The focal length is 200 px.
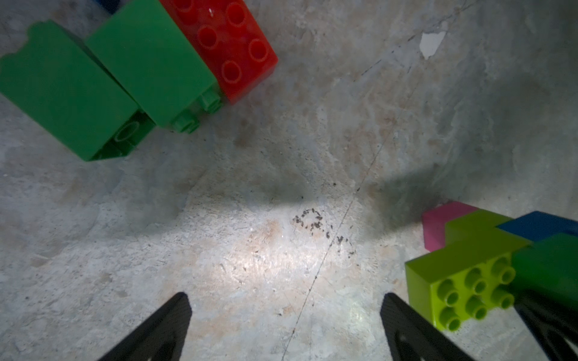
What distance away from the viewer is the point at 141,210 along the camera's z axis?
0.12 metres

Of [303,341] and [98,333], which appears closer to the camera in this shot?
[98,333]

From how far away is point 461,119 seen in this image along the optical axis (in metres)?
0.15

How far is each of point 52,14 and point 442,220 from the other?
25.2 cm

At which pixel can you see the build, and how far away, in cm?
(463, 281), 10.5 cm

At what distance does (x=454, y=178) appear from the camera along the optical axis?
0.16 m

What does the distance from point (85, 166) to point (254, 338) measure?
0.502 ft

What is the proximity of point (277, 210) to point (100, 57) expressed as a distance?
0.357 ft

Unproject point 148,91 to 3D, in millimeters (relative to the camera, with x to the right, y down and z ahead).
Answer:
(-57, -36, 84)

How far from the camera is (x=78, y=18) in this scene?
99mm

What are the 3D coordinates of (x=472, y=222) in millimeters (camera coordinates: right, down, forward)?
(125, 24, 135)

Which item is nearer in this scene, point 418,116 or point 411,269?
point 411,269

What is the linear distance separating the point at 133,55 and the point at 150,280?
12.0 centimetres

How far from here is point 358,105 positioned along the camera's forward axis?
0.14m

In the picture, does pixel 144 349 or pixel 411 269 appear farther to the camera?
pixel 411 269

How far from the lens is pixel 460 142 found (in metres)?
0.15

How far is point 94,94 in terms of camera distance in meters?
0.08

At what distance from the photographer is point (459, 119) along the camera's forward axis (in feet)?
0.50
